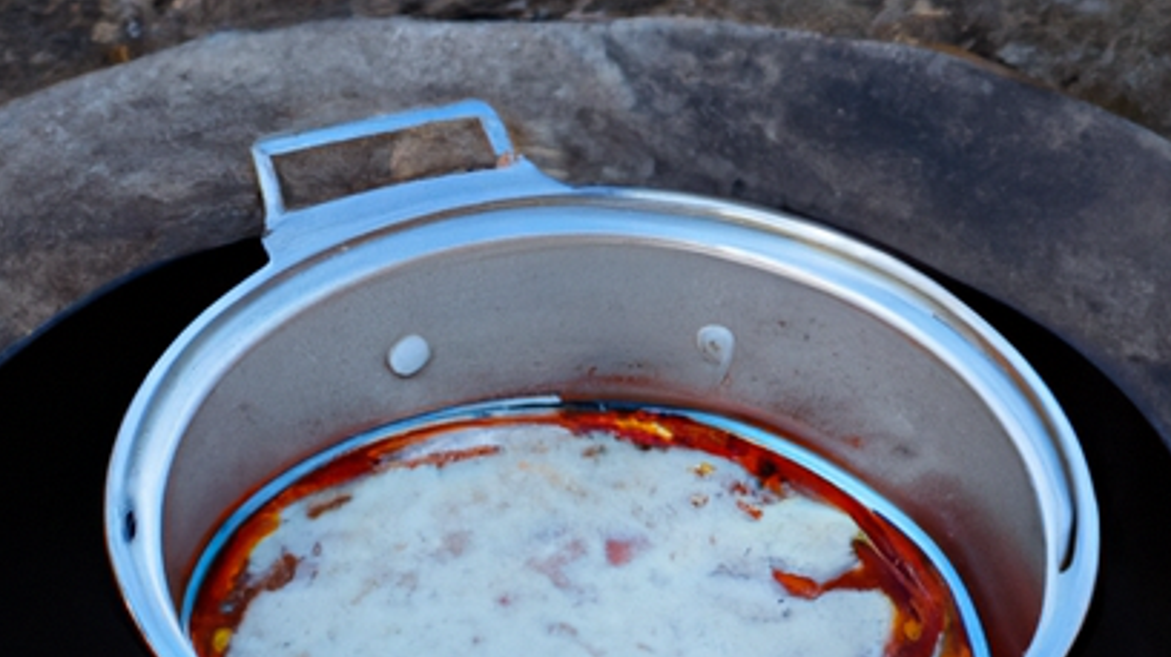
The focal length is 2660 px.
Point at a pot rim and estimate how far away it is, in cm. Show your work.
Position in the image: (538, 225)
Edges: (124, 423), (1089, 483)
Apparent span = sqrt((1089 - 124)^2 + (483 - 423)^2) = 967 px
Real span ≈ 27.6 cm
Depth = focal length * real span / apparent span = 2660 * 27.6 / 967 = 75.9 cm
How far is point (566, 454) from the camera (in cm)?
82.4
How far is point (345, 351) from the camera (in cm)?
79.1
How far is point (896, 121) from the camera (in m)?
0.921
